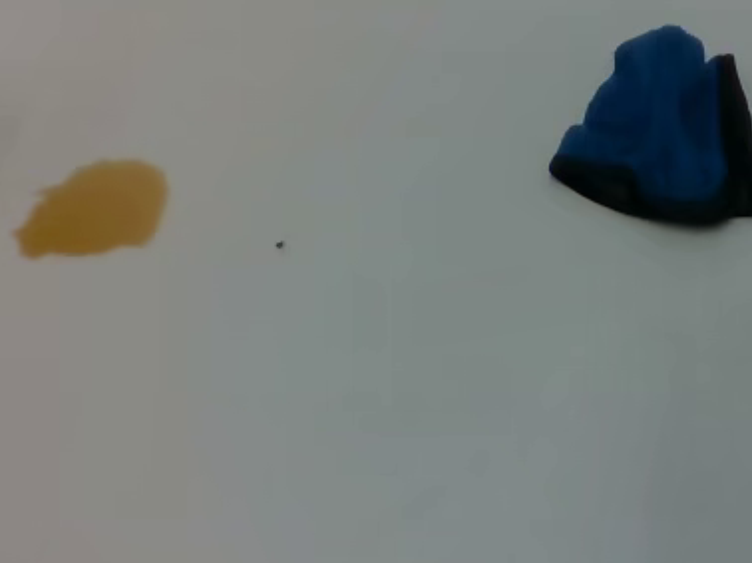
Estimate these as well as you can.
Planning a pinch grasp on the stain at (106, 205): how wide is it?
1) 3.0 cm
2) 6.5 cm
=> 2) 6.5 cm
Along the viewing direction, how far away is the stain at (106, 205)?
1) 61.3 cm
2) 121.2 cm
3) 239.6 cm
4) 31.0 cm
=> 1) 61.3 cm
